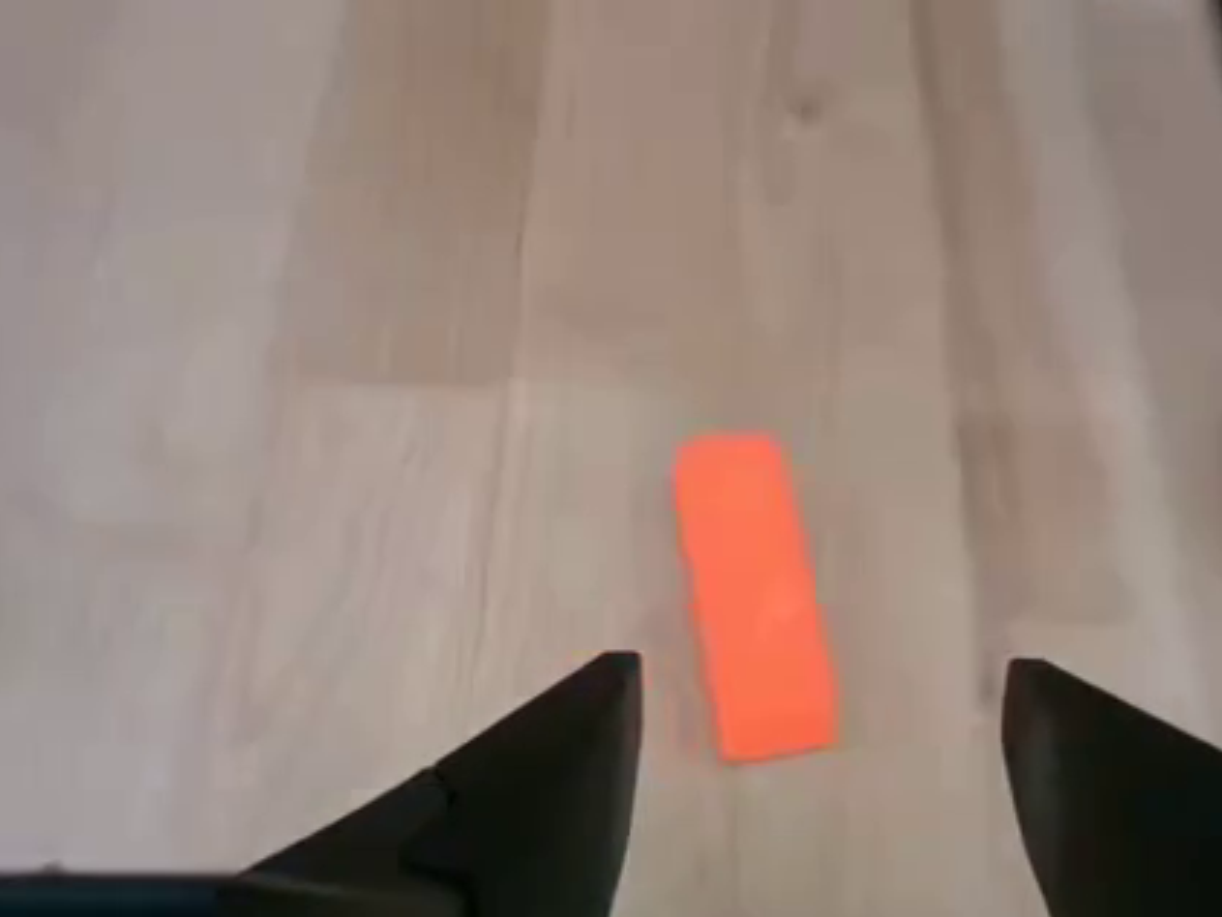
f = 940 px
The camera is separated from the orange stick by 0.175 m.
The actual length of the orange stick is close to 0.063 m.
A gripper closing on the orange stick needs an opening of about 0.024 m.
